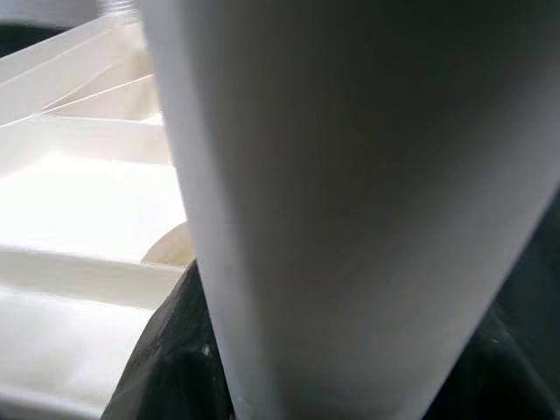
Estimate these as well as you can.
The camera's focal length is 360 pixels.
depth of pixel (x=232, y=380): 62 mm.
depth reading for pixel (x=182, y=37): 46 mm.
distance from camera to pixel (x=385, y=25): 38 mm.
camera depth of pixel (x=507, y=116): 45 mm.
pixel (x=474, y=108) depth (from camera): 43 mm.
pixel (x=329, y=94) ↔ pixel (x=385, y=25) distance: 9 mm.
